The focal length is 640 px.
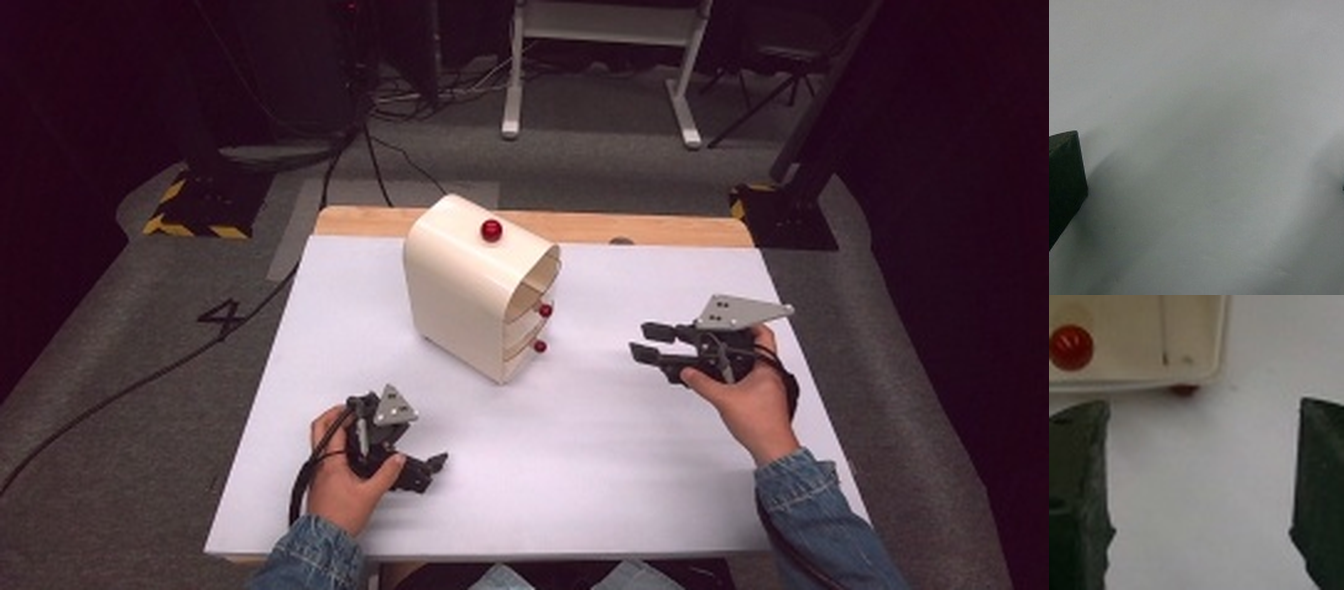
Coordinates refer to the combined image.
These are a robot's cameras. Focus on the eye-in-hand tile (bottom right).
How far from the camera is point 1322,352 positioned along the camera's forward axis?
32.1 centimetres

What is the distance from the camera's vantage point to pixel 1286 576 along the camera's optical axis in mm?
238

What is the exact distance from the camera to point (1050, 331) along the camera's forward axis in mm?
248

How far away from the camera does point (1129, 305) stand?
24.3 centimetres

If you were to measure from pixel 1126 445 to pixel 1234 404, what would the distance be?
5.5cm

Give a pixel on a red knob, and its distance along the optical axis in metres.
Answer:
[1070, 343], 0.249 metres

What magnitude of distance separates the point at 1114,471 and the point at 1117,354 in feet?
0.160

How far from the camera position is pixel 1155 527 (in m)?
0.249

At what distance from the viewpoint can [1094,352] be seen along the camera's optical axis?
258mm

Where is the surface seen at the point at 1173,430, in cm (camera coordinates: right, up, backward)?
(-1.1, 0.5, -28.1)

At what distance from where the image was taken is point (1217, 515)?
25.4 cm

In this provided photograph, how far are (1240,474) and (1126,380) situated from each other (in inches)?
2.48

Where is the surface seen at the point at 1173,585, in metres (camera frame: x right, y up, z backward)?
(-0.009, -0.051, -0.233)

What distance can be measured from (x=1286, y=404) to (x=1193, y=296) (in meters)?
0.078

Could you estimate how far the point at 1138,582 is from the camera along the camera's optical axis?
23.3 cm
